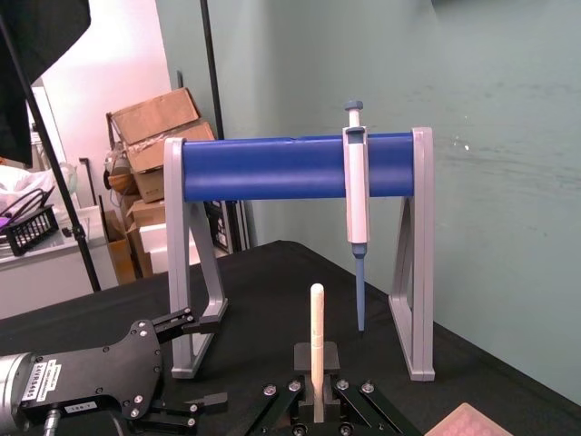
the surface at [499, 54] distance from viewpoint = 23.7 inches.
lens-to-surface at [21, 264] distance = 39.1 inches.
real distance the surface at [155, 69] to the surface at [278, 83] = 57.9 inches.
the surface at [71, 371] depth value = 11.1 inches.
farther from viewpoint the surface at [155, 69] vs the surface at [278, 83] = The surface at [155, 69].
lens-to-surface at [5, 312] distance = 40.0 inches.
